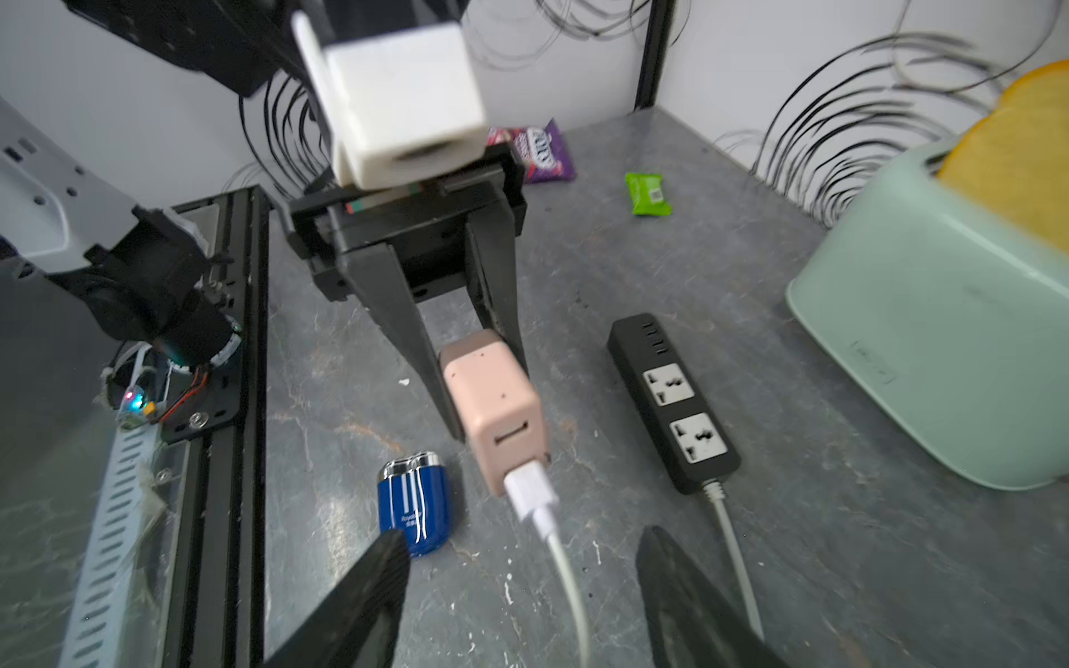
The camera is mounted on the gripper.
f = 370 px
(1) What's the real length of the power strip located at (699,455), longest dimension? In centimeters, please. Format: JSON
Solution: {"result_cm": 15.4}
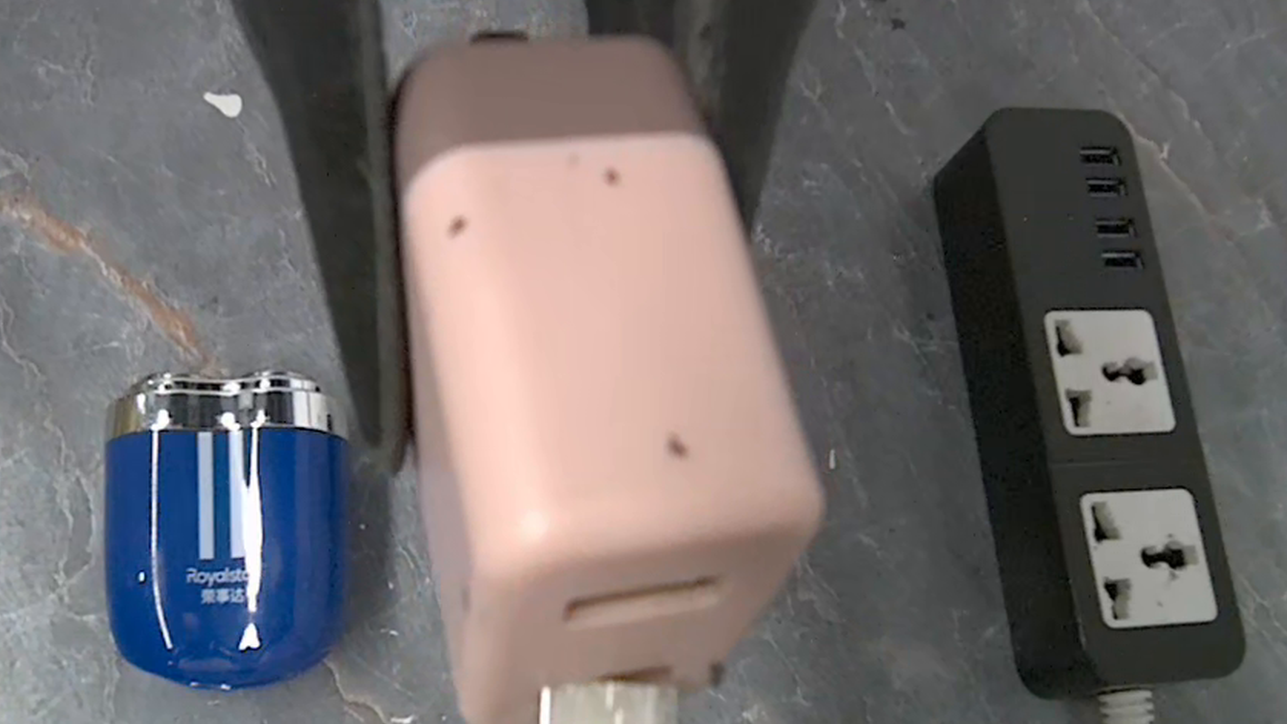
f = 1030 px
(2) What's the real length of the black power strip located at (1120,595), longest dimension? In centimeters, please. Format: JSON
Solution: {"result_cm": 15.7}
